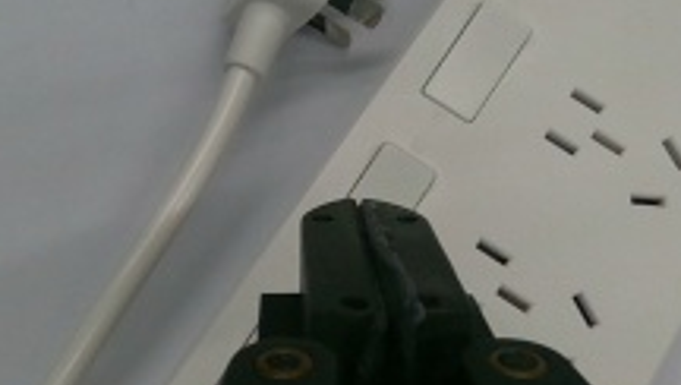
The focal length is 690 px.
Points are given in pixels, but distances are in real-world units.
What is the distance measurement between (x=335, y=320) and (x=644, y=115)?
0.376ft

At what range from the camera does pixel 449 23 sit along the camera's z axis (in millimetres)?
166

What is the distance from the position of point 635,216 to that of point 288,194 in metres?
0.083

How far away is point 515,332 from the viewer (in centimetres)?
14.6

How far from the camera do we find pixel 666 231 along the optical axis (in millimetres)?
155

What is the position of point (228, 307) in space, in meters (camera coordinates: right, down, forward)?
(-0.024, 0.024, 0.142)

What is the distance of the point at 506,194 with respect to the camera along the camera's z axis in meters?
0.155

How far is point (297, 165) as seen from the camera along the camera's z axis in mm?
180

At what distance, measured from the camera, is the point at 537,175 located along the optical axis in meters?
0.157

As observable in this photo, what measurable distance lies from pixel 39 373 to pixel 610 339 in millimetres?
131

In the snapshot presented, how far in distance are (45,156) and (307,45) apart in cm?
7.5

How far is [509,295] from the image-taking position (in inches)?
5.83

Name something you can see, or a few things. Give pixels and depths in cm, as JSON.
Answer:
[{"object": "strip", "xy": [572, 171], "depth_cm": 15.8}]

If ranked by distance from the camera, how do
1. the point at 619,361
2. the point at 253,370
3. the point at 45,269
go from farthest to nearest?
the point at 45,269, the point at 619,361, the point at 253,370

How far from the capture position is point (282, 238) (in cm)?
14.9

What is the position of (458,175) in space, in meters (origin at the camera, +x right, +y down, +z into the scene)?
(0.026, -0.004, 0.155)

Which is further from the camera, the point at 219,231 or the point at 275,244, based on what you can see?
the point at 219,231

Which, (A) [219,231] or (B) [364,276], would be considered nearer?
(B) [364,276]
